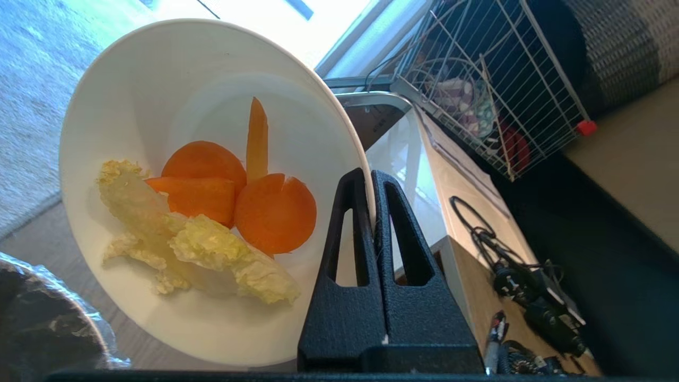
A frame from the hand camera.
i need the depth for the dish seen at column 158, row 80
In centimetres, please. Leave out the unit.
13.6
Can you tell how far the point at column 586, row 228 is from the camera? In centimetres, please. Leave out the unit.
82.6
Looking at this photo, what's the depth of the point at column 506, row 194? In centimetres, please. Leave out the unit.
103.5
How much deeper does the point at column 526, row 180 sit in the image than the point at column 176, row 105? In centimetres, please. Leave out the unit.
85.8
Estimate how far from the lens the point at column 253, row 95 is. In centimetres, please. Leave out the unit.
14.6
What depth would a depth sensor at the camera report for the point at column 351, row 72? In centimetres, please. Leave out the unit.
139.8
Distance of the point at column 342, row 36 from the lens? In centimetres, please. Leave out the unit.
140.5
